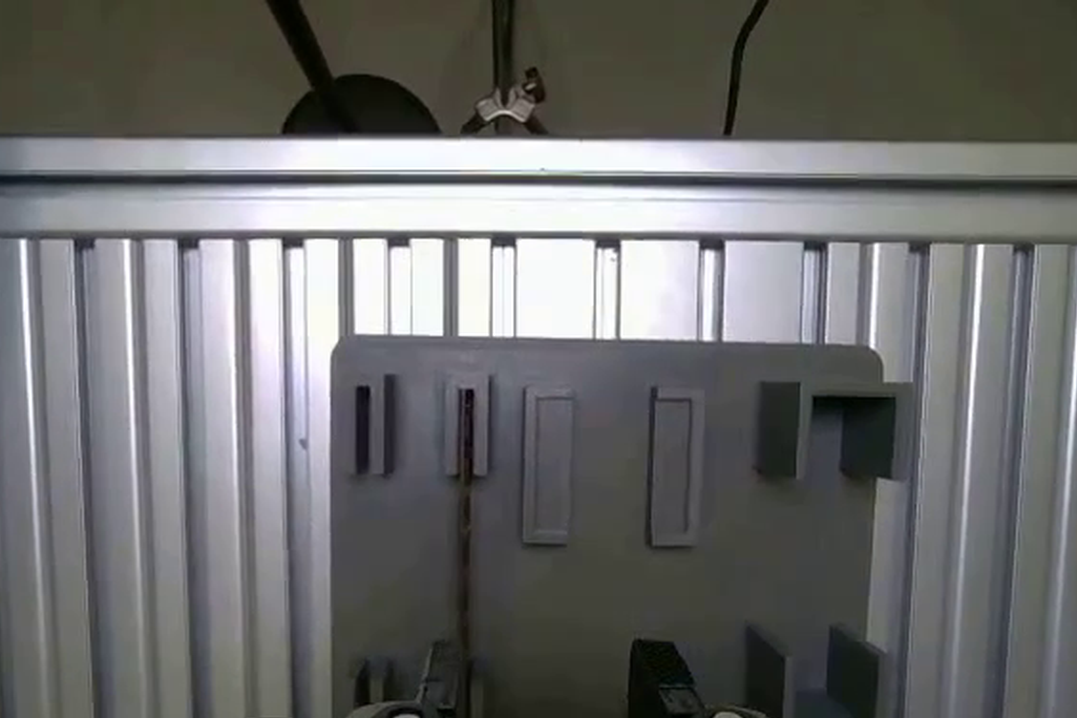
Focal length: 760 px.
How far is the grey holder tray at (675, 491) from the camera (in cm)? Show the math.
Actual size ≈ 20.4 cm
Edge pixels: (333, 594), (866, 602)
Apparent size = √((866 − 333)² + (602 − 594)²) = 533 px
Distance = focal length × actual size / apparent size = 760 × 20.4 / 533 = 29.1 cm
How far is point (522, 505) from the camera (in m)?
0.283
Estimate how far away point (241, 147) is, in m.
0.279
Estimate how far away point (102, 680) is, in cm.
29.9
